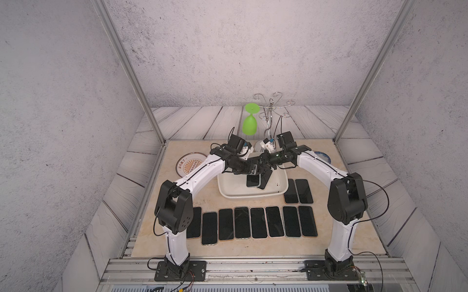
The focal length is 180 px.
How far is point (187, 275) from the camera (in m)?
0.722
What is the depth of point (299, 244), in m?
0.817
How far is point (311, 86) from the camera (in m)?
0.989
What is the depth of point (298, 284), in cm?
72.2
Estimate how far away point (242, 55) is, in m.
0.874
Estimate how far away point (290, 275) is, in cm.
73.8
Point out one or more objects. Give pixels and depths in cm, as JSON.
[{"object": "black phone", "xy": [209, 222], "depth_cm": 87.8}, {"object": "pink case phone in box", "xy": [302, 185], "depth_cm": 100.6}, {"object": "dark phone under stack", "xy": [290, 196], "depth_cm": 96.6}, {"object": "aluminium rail front frame", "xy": [378, 274], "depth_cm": 74.8}]
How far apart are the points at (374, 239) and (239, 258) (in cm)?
61.2
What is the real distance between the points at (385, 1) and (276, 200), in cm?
94.8
